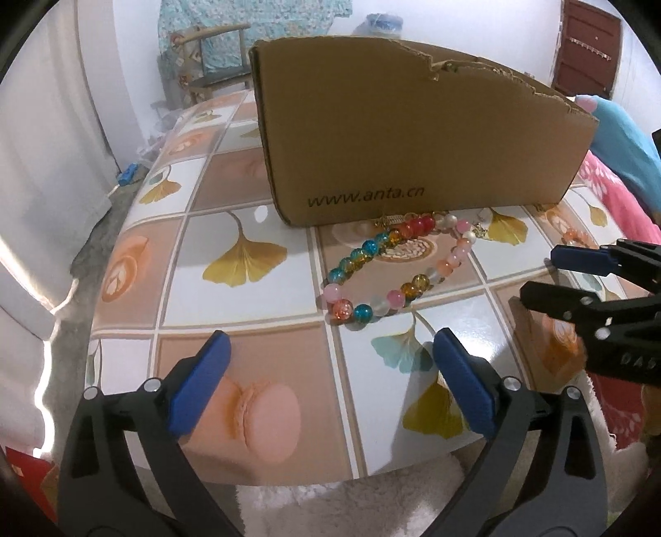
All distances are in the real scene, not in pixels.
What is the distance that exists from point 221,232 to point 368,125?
4.54 inches

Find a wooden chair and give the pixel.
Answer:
(211, 58)

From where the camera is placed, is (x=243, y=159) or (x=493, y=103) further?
(x=243, y=159)

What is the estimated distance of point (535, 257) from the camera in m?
0.147

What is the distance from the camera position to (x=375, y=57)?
0.076 meters

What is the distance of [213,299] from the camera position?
12.7 centimetres

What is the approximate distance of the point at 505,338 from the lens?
112mm

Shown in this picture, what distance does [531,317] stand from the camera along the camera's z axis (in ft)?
0.387

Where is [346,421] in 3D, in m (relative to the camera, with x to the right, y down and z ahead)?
(0.006, 0.066, 0.090)

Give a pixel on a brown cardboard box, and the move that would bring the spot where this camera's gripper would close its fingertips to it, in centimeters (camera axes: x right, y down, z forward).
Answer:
(413, 132), offset (4.0, -9.9, -2.1)

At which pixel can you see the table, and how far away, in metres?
[214, 297], 0.128 metres

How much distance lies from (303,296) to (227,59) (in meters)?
1.894

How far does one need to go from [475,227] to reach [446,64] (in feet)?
0.382

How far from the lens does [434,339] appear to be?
0.104 metres

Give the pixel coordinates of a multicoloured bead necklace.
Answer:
(396, 264)

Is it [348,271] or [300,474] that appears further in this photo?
[348,271]

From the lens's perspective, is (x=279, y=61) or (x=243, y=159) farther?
(x=243, y=159)

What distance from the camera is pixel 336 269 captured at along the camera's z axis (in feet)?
0.424

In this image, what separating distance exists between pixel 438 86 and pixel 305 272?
11.9 centimetres

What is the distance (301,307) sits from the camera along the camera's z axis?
0.125 metres

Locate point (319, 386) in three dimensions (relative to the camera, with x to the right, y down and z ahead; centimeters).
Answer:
(-0.5, 5.3, 9.9)
